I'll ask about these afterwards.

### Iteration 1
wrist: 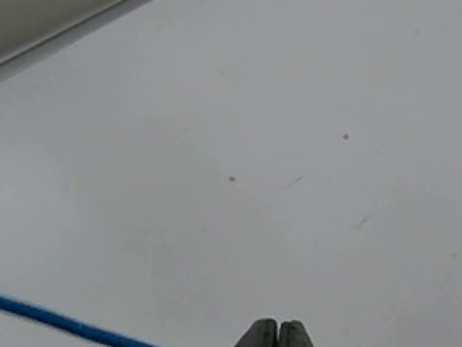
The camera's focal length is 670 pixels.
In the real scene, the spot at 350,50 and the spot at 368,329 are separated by 28.2 centimetres, point to point.
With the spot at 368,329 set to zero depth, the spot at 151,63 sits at 24.3 centimetres.
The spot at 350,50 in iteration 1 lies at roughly 58.5 centimetres from the camera.
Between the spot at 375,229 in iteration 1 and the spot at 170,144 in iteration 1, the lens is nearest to the spot at 375,229 in iteration 1.

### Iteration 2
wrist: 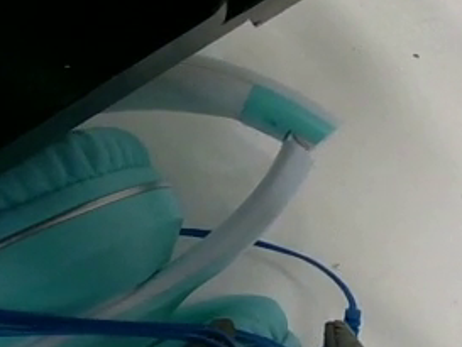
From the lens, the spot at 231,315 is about 16.0 centimetres away.
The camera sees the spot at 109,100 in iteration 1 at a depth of 60.2 centimetres.

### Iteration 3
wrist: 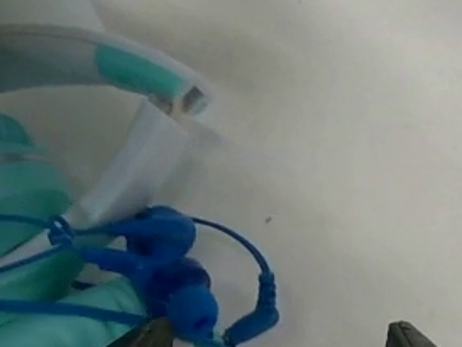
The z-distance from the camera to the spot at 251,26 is 23.6 centimetres.
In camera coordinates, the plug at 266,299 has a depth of 22.1 centimetres.
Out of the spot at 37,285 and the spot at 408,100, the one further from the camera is the spot at 408,100.
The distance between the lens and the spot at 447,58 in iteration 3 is 24.3 centimetres.

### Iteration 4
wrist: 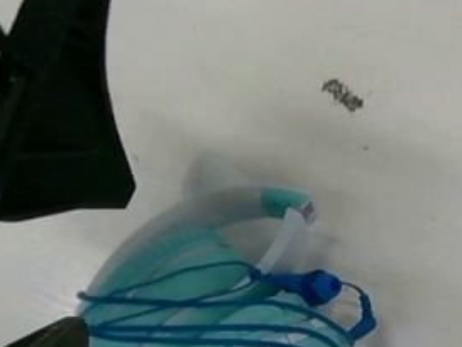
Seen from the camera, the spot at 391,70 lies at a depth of 40.3 centimetres.
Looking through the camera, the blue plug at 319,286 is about 28.8 centimetres away.
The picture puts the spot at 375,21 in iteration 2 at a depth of 24.7 centimetres.
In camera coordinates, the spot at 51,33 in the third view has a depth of 16.4 centimetres.
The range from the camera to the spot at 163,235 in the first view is 47.6 centimetres.
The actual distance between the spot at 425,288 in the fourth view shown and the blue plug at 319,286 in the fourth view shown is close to 8.1 centimetres.
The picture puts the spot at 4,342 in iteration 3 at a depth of 14.8 centimetres.
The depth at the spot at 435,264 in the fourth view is 34.2 centimetres.
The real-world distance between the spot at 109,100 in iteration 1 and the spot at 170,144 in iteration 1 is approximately 9.0 centimetres.
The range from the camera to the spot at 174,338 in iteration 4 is 27.9 centimetres.
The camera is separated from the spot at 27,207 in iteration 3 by 15.9 centimetres.
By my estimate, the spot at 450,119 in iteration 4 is 37.9 centimetres from the camera.
